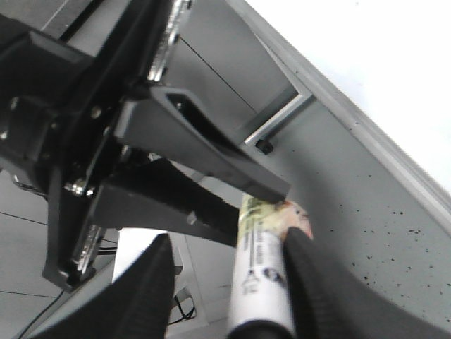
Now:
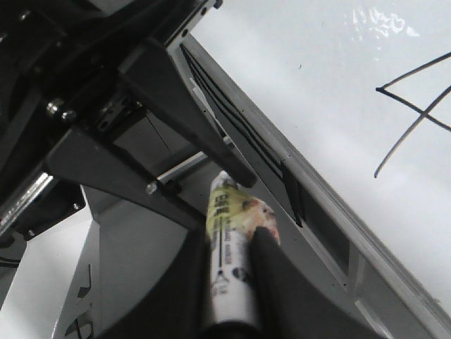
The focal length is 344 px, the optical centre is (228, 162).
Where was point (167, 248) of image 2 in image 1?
hidden
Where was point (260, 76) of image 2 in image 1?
[310, 25]
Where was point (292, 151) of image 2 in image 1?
[359, 117]
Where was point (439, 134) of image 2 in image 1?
out of view
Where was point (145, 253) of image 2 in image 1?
hidden
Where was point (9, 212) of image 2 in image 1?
moved
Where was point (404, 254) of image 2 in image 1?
out of view
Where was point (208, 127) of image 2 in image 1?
moved
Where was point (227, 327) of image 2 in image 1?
on the gripper
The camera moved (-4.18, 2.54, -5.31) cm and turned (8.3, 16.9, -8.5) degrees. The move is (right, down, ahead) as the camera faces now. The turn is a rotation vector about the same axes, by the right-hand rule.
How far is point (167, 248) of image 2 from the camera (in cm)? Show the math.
Match in image 1: hidden, so can't triangulate
Depth by eye ≈ 129.5 cm
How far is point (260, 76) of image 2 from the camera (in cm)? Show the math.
Match in image 1: (310, 25)
Lens distortion: small
With the camera's turn undone = (310, 25) rotated by (-8.3, -16.9, 8.5) degrees = (220, 89)
Disparity in x = 220 − 260 = -40 px
Pixels from centre = 220 − 228 = -8 px
Depth = (focal length × move right − pixels from centre × move ahead) ÷ disparity = (344 × (-4.18) − (-8) × (-5.31)) ÷ (-40) = (-1437.92 − 42.48) ÷ (-40) = -1480.4 ÷ (-40) = 37.0 cm
